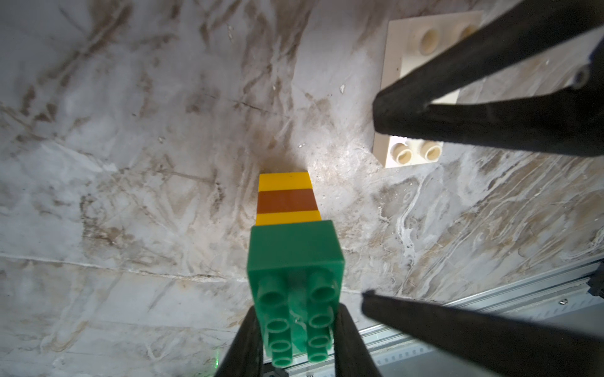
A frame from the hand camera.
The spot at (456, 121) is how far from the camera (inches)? 2.7
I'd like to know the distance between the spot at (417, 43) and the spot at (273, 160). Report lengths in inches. 3.5
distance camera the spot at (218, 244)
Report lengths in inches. 6.6
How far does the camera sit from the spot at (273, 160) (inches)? 5.2
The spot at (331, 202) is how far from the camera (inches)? 6.1
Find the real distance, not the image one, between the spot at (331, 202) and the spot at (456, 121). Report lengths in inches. 3.7
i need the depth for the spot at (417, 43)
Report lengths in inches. 3.5
